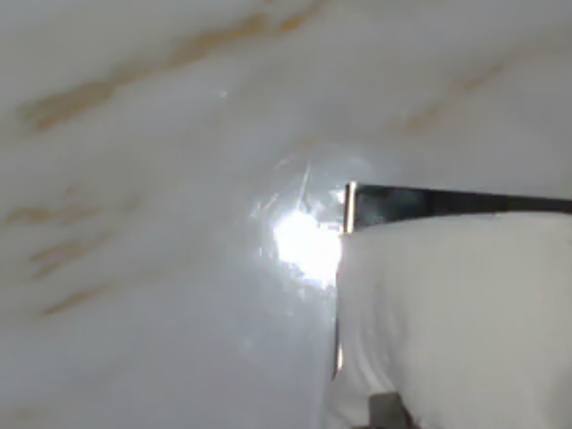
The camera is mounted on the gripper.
### I need to know: is pixel <268, 192> over 200mm from the camera? Return a boolean.
True

### How far into the scene is pixel <198, 344>, counting from the camera, in millimeters? Number only.
333

### i need the depth for pixel <268, 338>
[millimeters] Number only.
328

### Compute the depth of pixel <449, 174> in camera coordinates. [millimeters] Number only.
324

